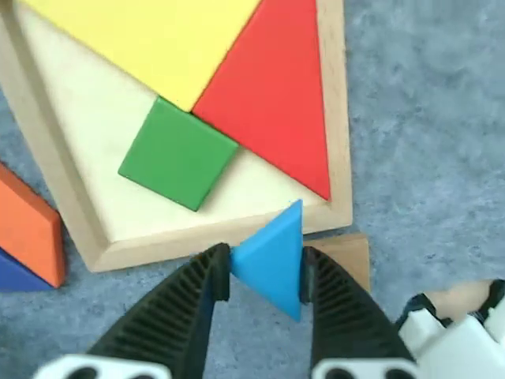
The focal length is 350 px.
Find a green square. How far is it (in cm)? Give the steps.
Position in the image: (178, 155)
Opposite edges: (137, 134), (218, 178)
Size in pixels = √((218 − 137)² + (178 − 134)²) = 92 px
Real size ≈ 3.4 cm
Depth = focal length × real size ÷ size in pixels = 350 × 3.4 ÷ 92 = 12.9 cm
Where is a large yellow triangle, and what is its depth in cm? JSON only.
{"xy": [158, 32], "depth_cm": 11.7}
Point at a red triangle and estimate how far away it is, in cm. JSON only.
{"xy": [275, 95], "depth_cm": 12.9}
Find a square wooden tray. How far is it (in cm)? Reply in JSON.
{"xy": [338, 118], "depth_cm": 13.5}
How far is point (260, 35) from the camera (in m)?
0.120
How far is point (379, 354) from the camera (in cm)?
7.9
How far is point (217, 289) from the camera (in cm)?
11.0
